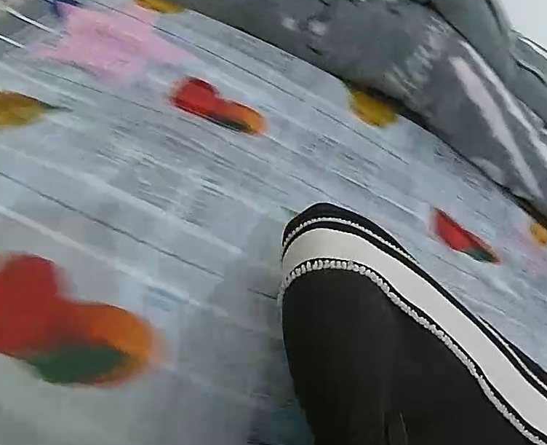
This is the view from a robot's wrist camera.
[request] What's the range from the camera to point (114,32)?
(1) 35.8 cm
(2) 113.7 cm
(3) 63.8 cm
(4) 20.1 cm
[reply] 1
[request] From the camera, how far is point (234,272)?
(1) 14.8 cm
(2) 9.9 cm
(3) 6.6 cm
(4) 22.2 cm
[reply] 4
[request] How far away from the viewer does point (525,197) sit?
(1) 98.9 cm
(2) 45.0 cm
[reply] 2
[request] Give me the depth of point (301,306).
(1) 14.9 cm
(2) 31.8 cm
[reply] 1
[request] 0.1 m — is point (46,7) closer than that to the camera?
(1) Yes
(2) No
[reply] 2
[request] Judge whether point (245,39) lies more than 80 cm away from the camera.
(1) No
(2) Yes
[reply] 1
